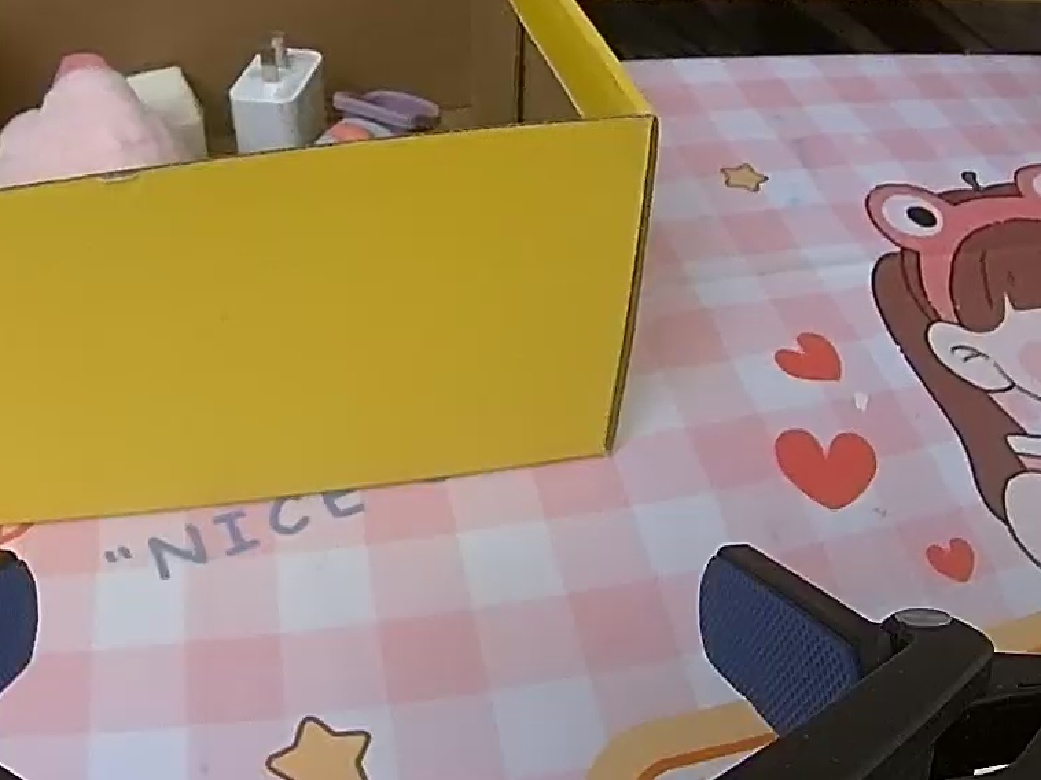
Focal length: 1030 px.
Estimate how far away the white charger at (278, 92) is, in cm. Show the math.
Physical size ≈ 3.7 cm
Edge pixels: (230, 97), (323, 89)
Apparent size = √((323 - 230)² + (97 - 89)²) = 93 px
Distance from the camera = focal length · physical size / apparent size = 1030 · 3.7 / 93 = 41.0 cm
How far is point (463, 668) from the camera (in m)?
0.255
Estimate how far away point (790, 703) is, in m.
0.110
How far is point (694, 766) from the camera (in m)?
0.228
